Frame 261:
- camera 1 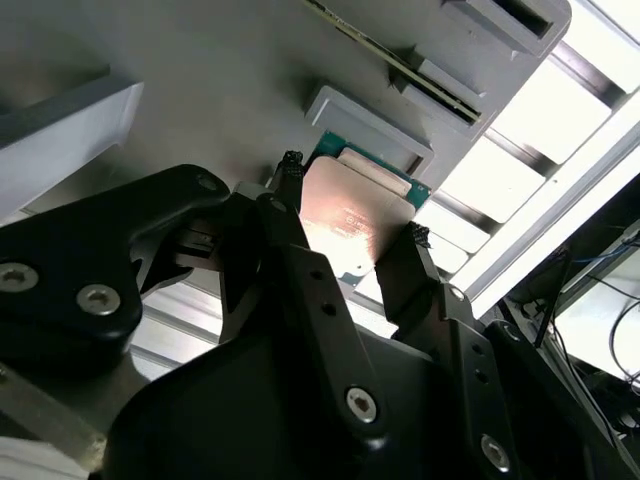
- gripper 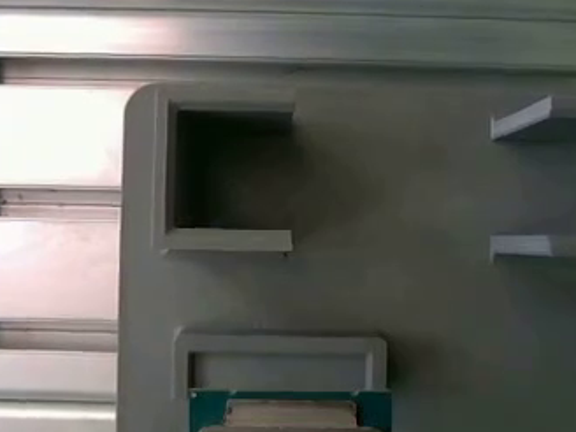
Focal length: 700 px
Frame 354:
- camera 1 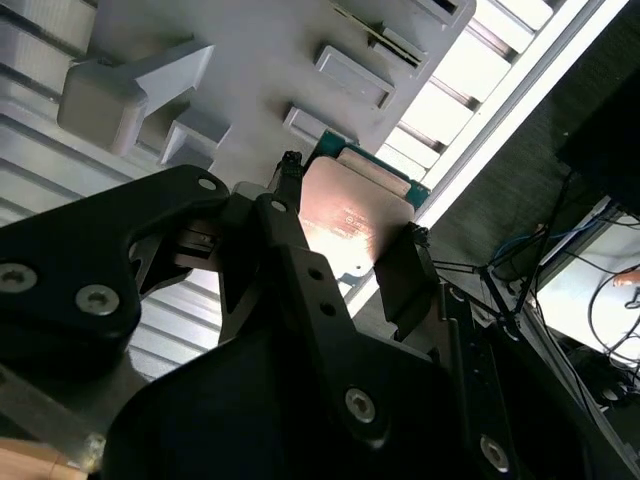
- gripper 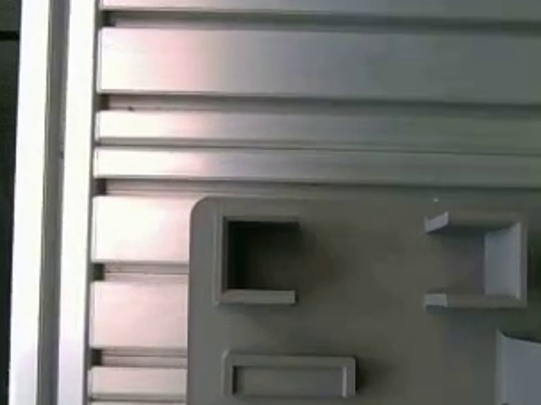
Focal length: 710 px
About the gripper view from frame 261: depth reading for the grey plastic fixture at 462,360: 205 mm
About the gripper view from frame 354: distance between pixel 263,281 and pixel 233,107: 83 mm
